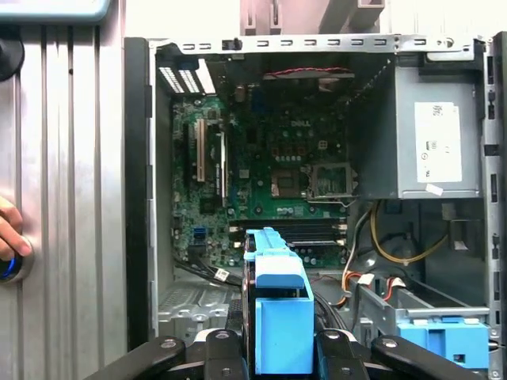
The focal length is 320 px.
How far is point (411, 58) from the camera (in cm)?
30.4
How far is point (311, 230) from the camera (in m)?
0.43
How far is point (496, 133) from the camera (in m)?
0.29
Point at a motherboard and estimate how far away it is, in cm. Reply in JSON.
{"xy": [257, 165], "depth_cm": 44.8}
